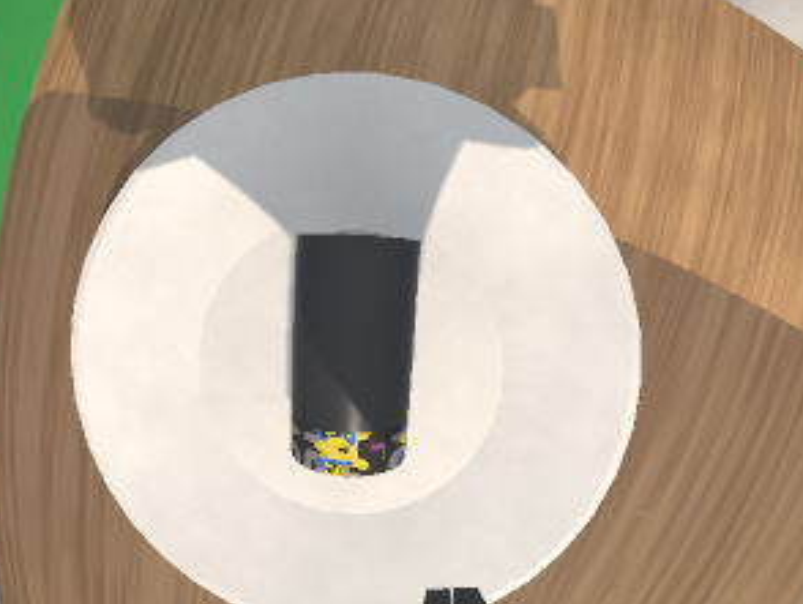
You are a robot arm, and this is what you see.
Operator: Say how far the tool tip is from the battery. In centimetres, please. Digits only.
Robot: 6.2
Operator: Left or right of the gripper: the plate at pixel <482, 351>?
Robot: right
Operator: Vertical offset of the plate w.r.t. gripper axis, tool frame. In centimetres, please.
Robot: up by 4.3
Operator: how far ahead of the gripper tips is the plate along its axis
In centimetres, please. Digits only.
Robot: 6.4
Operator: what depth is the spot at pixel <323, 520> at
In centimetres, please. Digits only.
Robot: 16.6
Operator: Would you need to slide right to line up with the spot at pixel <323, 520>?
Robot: No.
